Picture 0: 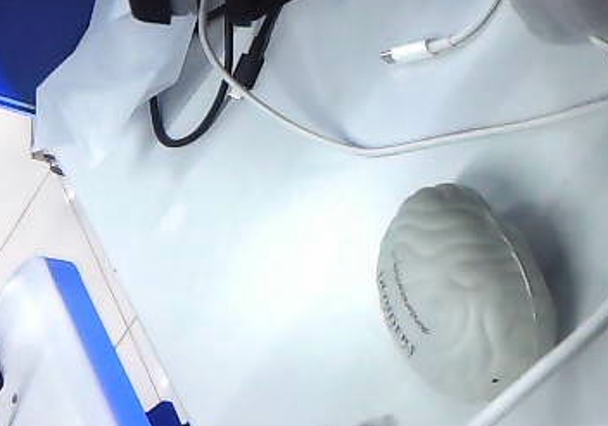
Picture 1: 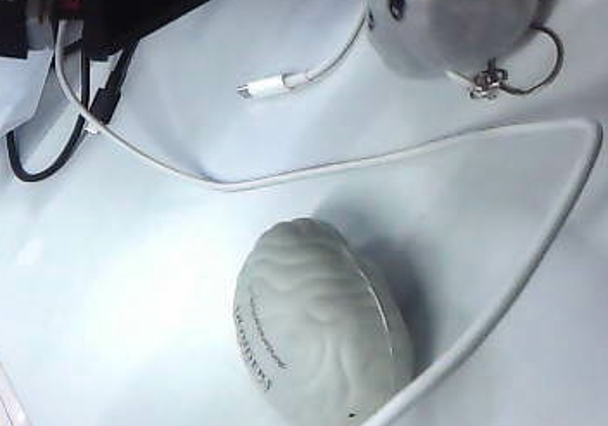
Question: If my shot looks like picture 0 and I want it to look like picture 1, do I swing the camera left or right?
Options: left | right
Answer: right

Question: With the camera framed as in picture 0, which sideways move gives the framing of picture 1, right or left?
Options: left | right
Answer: right

